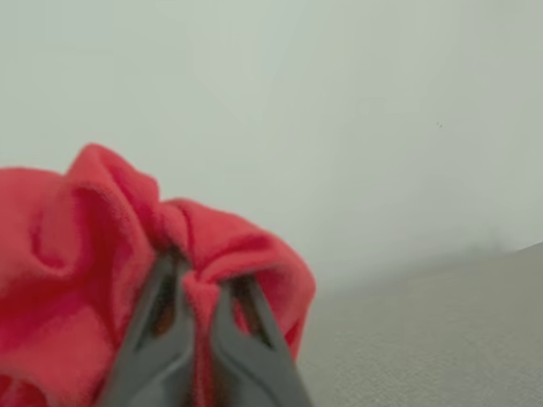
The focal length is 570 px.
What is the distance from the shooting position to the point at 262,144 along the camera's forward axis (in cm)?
69.5

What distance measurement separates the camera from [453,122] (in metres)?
1.004

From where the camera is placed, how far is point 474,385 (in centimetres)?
59.7

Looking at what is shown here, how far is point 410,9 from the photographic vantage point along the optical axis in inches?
31.39

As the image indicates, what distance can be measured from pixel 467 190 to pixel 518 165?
7.43 inches

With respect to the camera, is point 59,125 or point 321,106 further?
point 321,106

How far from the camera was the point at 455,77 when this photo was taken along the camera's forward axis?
94.9 centimetres

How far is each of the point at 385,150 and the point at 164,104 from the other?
1.428 feet

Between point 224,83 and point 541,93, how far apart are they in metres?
0.828

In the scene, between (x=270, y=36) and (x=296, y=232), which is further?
(x=296, y=232)

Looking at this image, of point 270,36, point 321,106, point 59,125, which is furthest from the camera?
point 321,106

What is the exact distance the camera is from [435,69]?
899 millimetres

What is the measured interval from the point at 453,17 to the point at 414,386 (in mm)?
558

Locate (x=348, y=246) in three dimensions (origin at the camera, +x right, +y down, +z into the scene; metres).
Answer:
(0.119, 0.068, 0.937)

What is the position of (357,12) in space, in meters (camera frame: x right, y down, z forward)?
(0.107, -0.241, 0.726)

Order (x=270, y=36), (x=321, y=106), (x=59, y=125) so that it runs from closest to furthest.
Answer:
(x=59, y=125), (x=270, y=36), (x=321, y=106)

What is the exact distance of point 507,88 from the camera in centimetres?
108.3

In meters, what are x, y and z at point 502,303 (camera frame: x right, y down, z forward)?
(0.295, 0.130, 0.790)

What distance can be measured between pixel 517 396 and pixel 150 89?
1.540ft

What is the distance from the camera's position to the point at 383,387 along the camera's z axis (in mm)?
570

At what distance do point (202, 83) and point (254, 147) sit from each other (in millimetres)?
123

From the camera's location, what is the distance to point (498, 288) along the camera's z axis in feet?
2.733
